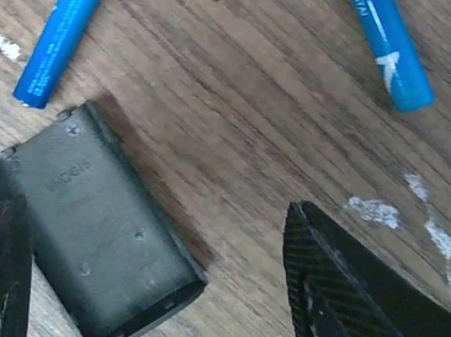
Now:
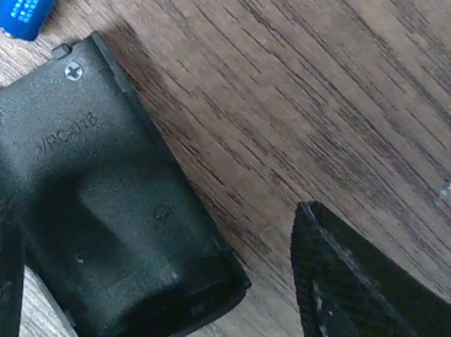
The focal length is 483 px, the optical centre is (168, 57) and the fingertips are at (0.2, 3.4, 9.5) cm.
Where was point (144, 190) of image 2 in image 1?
[127, 216]
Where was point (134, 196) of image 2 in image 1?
[120, 221]
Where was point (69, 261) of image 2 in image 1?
[73, 274]
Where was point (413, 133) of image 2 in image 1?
[319, 163]
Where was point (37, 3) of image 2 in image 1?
[47, 82]
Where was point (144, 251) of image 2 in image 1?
[129, 264]
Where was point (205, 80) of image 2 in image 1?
[168, 132]
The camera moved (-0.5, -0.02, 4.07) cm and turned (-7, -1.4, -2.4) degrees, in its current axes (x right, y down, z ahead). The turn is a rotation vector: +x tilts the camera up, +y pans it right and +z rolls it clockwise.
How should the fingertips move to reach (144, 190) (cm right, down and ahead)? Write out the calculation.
Match in image 1: (127, 216)
Lens distortion: small
Without the rotation = (127, 216) rotated by (7, 1.4, 2.4) degrees = (135, 151)
Parallax in y = 151 - 190 = -39 px
Pixels from centre = 151 - 57 = 94 px
Depth = (focal length * move down - pixels from centre * move ahead) / parallax = (483 * (-0.02) - 94 * 4.07) / (-39) = (-9.66 - 382.58) / (-39) = -392.24 / (-39) = 10.1 cm
Right of the camera = (x - centre x) * depth / focal length = (144 - 168) * 10.1 / 483 = -0.5 cm
Down from the camera = (y - centre y) * depth / focal length = (190 - 57) * 10.1 / 483 = 2.8 cm
Offset = (right, down, depth) - fingertips = (-0.5, 2.8, 10.1) - (0.2, 3.4, 9.5) = (-0.7, -0.6, 0.6) cm
Between the fingers? maybe
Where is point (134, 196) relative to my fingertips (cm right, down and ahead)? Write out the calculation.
Match in image 1: (120, 221)
Lens distortion: small
Without the rotation = (120, 221) rotated by (7, 1.4, 2.4) degrees = (128, 155)
Parallax in y = 155 - 196 = -41 px
Pixels from centre = 155 - 57 = 98 px
Depth = (focal length * move down - pixels from centre * move ahead) / parallax = (483 * (-0.02) - 98 * 4.07) / (-41) = (-9.66 - 398.86) / (-41) = -408.52 / (-41) = 10.0 cm
Right of the camera = (x - centre x) * depth / focal length = (134 - 168) * 10.0 / 483 = -0.7 cm
Down from the camera = (y - centre y) * depth / focal length = (196 - 57) * 10.0 / 483 = 2.9 cm
Offset = (right, down, depth) - fingertips = (-0.7, 2.9, 10.0) - (0.2, 3.4, 9.5) = (-0.9, -0.5, 0.5) cm
Between the fingers? maybe
